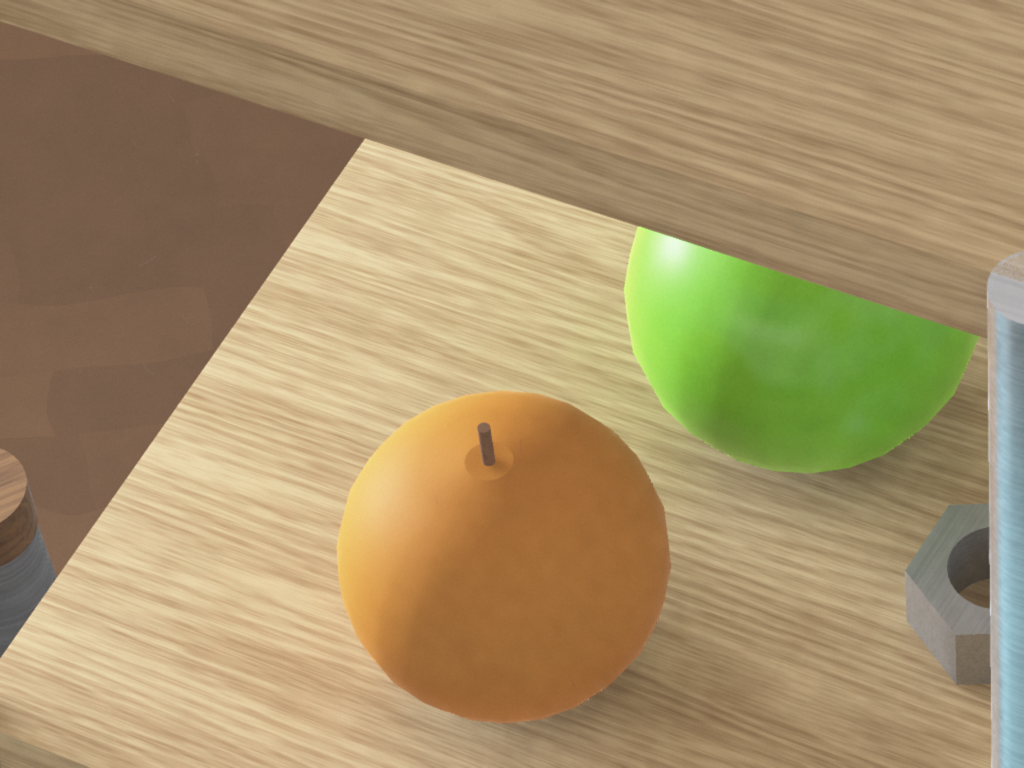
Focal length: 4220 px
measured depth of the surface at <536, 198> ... 927mm
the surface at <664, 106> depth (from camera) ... 615mm
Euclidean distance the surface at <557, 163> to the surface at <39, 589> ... 561mm
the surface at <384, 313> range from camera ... 910mm
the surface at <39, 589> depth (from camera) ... 1156mm
